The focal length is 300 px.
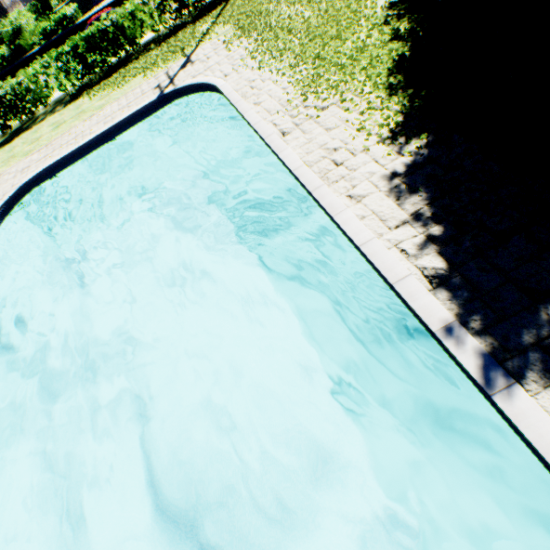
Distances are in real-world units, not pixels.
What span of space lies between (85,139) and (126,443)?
36.7ft

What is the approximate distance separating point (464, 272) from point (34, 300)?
1338 cm

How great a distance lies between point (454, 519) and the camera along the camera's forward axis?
4.50 m

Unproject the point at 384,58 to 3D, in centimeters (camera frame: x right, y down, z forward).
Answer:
(270, -538, 735)

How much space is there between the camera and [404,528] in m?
4.63

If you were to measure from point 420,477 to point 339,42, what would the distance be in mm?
10767

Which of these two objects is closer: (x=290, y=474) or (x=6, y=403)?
(x=290, y=474)

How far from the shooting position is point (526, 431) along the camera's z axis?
3024 mm

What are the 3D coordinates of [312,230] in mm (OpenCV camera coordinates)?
(1060, -1256, 8416)

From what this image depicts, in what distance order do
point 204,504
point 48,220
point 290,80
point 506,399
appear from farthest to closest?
point 48,220, point 290,80, point 204,504, point 506,399

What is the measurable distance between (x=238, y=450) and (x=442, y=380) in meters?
4.09

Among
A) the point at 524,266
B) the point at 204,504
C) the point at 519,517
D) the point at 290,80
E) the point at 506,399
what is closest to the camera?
the point at 506,399

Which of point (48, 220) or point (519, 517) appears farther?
point (48, 220)

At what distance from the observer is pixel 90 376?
8.62m

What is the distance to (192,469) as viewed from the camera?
6.17 m

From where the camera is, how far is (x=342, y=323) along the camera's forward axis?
6.81 metres

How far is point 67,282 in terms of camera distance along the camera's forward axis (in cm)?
1194

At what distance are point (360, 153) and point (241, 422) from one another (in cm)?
607

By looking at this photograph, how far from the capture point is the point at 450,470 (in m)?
4.81

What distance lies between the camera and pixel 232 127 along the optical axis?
38.5ft

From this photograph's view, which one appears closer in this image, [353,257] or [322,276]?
[353,257]

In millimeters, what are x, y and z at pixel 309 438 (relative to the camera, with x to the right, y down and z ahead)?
(661, 3123, 5743)

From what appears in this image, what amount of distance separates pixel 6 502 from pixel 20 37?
36457 millimetres
